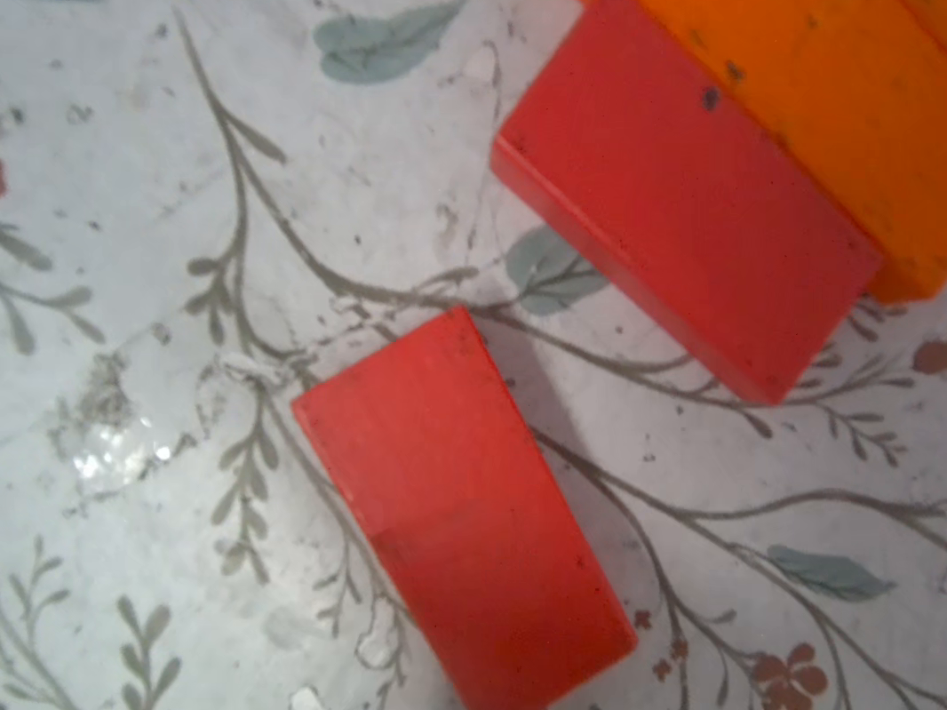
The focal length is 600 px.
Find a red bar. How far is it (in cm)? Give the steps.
Position in the image: (683, 192)
Opposite edges: (544, 68), (832, 332)
Size in pixels = sqrt((832 - 544)^2 + (332 - 68)^2) = 391 px
True size ≈ 6.0 cm
Distance from the camera = focal length * true size / size in pixels = 600 * 6.0 / 391 = 9.2 cm
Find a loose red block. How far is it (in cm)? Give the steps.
Position in the image: (461, 516)
Opposite edges: (387, 573), (553, 477)
Size in pixels = sqrt((553 - 387)^2 + (573 - 477)^2) = 192 px
True size ≈ 3.0 cm
Distance from the camera = focal length * true size / size in pixels = 600 * 3.0 / 192 = 9.4 cm
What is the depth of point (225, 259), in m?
0.10
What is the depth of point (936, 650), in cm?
12.6
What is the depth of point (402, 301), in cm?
10.4
